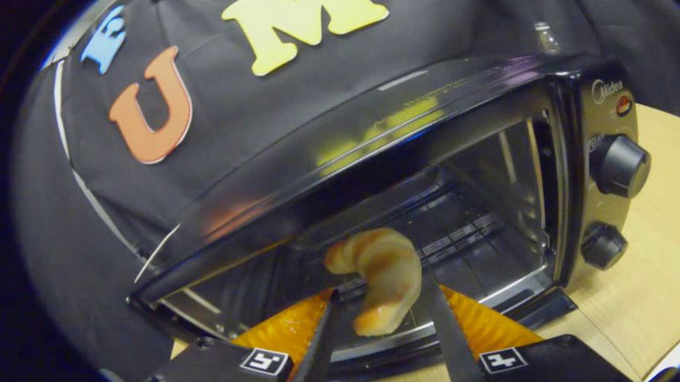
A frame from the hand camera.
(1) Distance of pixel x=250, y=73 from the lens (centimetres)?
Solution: It's roughly 50.9 cm from the lens.
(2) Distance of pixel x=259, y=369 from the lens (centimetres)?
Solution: It's roughly 5.8 cm from the lens.
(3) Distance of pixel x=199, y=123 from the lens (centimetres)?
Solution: It's roughly 52.9 cm from the lens.
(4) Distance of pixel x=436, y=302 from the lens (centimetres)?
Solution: It's roughly 11.7 cm from the lens.
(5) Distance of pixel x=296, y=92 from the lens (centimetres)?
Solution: It's roughly 52.8 cm from the lens.
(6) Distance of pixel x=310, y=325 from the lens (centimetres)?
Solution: It's roughly 10.2 cm from the lens.
